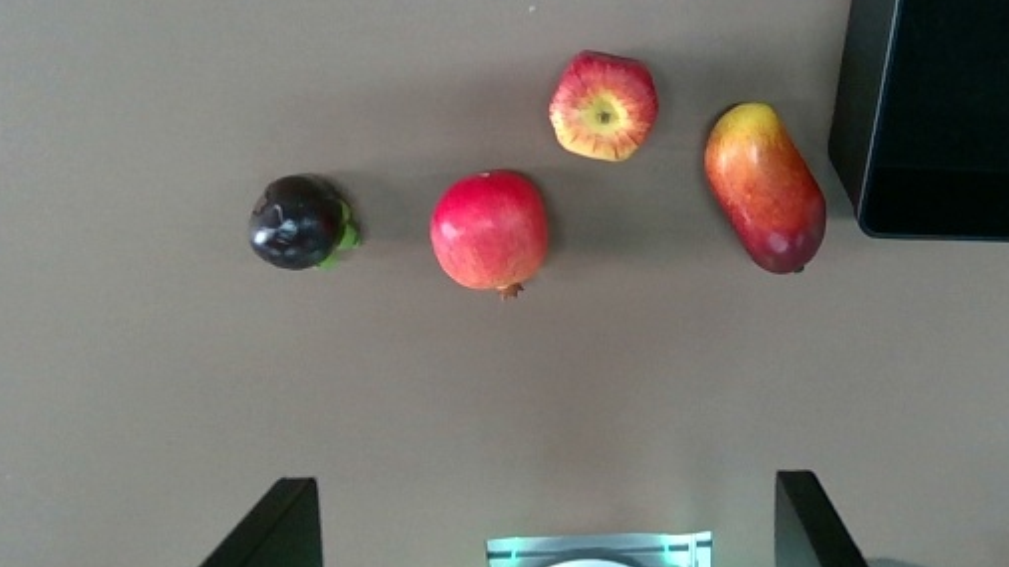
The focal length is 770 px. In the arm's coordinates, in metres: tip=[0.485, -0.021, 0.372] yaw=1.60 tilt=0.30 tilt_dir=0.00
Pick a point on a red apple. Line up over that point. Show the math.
Red apple: at (605, 92)
Going straight down, the gripper lands at: (586, 101)
Offset right in the image ≈ 0.011 m
Offset up in the image ≈ 0.006 m
Image right, in the arm's axes = (cos(yaw), sin(yaw)) = (cos(1.60), sin(1.60)) = (-0.029, 1.000)
Image up, in the arm's axes = (-sin(yaw), cos(yaw)) = (-1.000, -0.029)
Move = offset right × image right + offset up × image up = 0.011 × (-0.029, 1.000) + 0.006 × (-1.000, -0.029) = (-0.006, 0.011) m
New position = tip + move = (0.485, -0.021) + (-0.006, 0.011) = (0.479, -0.010) m
Length of the move = √((-0.006)² + 0.011²) = 0.013 m
Lined up already (within 0.02 m)? 0.013 < 0.02, so yes
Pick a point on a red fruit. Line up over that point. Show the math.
Red fruit: at (490, 215)
Going straight down, the gripper lands at: (586, 101)
Offset right in the image ≈ -0.062 m
Offset up in the image ≈ -0.072 m
Image right, in the arm's axes = (cos(yaw), sin(yaw)) = (cos(1.60), sin(1.60)) = (-0.029, 1.000)
Image up, in the arm's axes = (-sin(yaw), cos(yaw)) = (-1.000, -0.029)
Move = offset right × image right + offset up × image up = -0.062 × (-0.029, 1.000) + (-0.072) × (-1.000, -0.029) = (0.074, -0.060) m
New position = tip + move = (0.485, -0.021) + (0.074, -0.060) = (0.559, -0.081) m
Length of the move = √(0.074² + (-0.060)²) = 0.095 m
Lined up already (within 0.02 m)? 0.095 ≥ 0.02, so no
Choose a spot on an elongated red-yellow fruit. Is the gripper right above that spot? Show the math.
Elongated red-yellow fruit: at (761, 180)
Going straight down, the gripper lands at: (586, 101)
Offset right in the image ≈ 0.108 m
Offset up in the image ≈ -0.055 m
Image right, in the arm's axes = (cos(yaw), sin(yaw)) = (cos(1.60), sin(1.60)) = (-0.029, 1.000)
Image up, in the arm's axes = (-sin(yaw), cos(yaw)) = (-1.000, -0.029)
Move = offset right × image right + offset up × image up = 0.108 × (-0.029, 1.000) + (-0.055) × (-1.000, -0.029) = (0.052, 0.110) m
New position = tip + move = (0.485, -0.021) + (0.052, 0.110) = (0.537, 0.089) m
Length of the move = √(0.052² + 0.110²) = 0.122 m
Lined up (within 0.02 m)? 0.122 ≥ 0.02, so no
